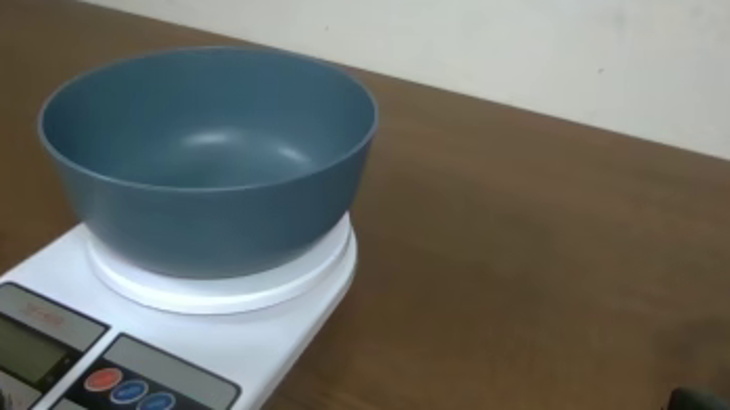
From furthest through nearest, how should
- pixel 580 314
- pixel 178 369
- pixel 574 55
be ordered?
pixel 574 55, pixel 580 314, pixel 178 369

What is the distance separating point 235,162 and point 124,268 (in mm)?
111

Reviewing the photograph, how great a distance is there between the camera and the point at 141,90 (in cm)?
39.3

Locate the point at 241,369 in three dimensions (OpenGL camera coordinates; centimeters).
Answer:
(-5.5, -7.3, -30.5)

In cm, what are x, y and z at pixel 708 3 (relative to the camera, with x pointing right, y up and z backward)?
(26.8, 15.8, -53.0)

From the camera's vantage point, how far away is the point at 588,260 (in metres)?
0.439

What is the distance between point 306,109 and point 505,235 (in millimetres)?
156

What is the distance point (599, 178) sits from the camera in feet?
1.740

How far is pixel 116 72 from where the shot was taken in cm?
38.0

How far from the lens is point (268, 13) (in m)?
0.696

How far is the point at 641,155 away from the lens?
1.878 feet

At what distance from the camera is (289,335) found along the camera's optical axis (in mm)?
325

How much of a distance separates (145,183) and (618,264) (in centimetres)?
29.6

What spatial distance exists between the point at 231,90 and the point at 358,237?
0.401 feet

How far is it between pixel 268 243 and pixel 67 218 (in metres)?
0.186

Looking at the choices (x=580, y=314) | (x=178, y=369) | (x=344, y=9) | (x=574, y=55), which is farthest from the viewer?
(x=344, y=9)

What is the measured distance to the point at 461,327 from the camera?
1.229ft

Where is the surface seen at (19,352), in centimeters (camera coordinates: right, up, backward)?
(-15.6, -6.7, -30.5)

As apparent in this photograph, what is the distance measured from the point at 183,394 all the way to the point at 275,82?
19.8cm

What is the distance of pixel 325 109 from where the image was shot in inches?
15.63

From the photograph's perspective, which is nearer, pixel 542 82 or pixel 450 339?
pixel 450 339

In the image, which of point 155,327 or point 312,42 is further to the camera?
point 312,42

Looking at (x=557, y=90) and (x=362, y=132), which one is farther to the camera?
(x=557, y=90)
